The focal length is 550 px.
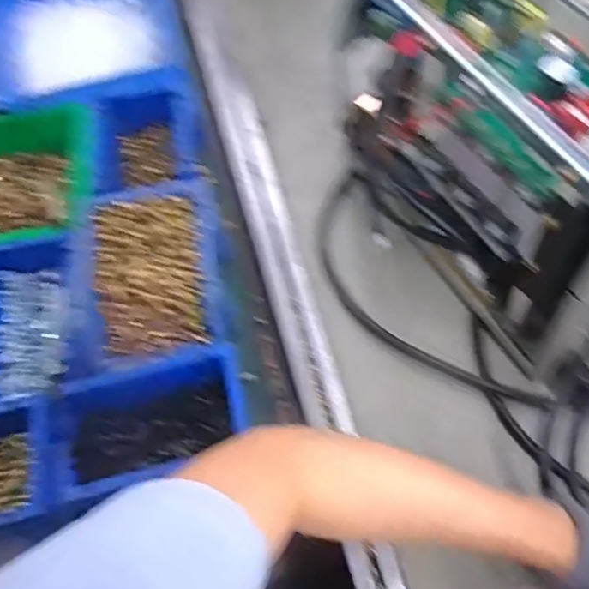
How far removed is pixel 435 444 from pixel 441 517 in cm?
17.2

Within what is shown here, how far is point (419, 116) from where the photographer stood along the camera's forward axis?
507 mm

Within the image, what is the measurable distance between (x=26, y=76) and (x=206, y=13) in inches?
10.21

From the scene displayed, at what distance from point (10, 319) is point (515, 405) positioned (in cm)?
47.9

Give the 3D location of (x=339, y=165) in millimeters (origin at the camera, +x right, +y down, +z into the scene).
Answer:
(55, -147, 656)

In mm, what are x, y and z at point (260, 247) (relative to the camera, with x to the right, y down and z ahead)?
(-35, -51, 640)

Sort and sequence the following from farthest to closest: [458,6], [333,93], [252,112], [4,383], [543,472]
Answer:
1. [252,112]
2. [333,93]
3. [4,383]
4. [458,6]
5. [543,472]

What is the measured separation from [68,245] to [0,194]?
18.4 centimetres

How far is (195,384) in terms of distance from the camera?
476mm

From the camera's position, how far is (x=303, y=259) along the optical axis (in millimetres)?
624

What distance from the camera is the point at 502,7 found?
455 millimetres

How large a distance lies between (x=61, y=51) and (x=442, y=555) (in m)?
0.794

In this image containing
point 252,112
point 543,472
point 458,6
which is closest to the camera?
point 543,472

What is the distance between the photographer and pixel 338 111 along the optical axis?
671 millimetres

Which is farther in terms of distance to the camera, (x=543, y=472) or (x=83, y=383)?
(x=83, y=383)

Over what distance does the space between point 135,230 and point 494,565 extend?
443 millimetres

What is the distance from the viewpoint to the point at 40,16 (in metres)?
0.813

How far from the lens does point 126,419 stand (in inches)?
18.69

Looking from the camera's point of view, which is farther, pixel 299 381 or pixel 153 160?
pixel 153 160

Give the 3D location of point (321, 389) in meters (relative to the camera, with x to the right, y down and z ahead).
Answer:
(0.027, 0.093, 0.533)

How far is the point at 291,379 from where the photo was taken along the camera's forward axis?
21.44 inches

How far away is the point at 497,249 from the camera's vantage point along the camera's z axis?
472 millimetres

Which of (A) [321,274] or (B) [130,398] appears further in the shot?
(A) [321,274]
